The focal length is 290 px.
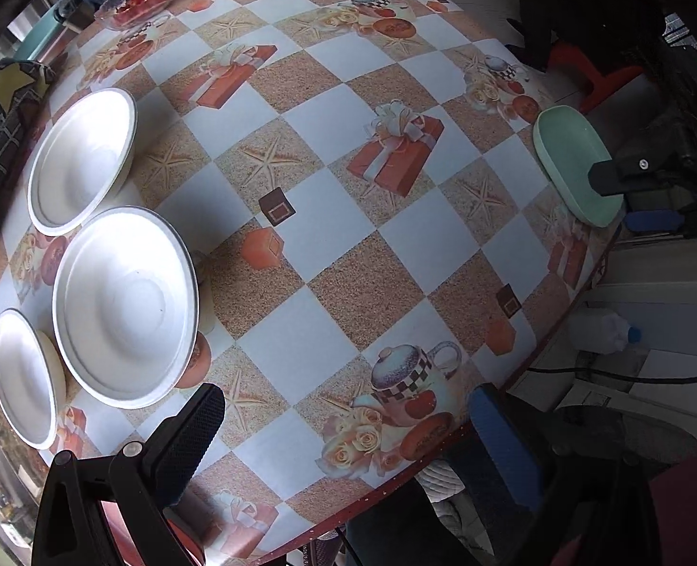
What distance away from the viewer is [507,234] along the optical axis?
0.208 m

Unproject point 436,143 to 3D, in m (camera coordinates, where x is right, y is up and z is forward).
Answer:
(0.068, 0.109, 0.204)

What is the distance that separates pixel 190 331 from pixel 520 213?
252 millimetres

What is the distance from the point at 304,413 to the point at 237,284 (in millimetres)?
95

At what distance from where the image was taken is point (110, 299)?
0.523 feet

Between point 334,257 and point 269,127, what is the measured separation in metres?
0.107

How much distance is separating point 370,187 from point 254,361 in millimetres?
138

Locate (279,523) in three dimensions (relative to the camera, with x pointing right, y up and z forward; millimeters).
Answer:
(-54, -185, 168)

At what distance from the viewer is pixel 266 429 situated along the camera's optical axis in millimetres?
175

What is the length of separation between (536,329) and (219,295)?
24.2 centimetres

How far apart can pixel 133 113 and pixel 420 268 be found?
0.231 metres

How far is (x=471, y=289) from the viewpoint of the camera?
201mm

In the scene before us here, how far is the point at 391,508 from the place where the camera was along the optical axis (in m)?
0.293

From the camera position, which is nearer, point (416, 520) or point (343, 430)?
point (343, 430)

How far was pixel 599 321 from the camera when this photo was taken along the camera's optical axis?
62.1cm

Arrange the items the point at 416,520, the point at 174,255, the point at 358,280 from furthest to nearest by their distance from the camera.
the point at 416,520, the point at 358,280, the point at 174,255

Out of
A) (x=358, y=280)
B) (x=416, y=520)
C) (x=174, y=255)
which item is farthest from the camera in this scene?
(x=416, y=520)

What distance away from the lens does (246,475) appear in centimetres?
16.9

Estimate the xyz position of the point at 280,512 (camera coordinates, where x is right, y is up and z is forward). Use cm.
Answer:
(-5.2, -17.3, 16.9)

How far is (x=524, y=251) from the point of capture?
8.26 inches

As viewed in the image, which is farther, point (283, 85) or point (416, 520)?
point (416, 520)

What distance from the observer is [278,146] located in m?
0.186
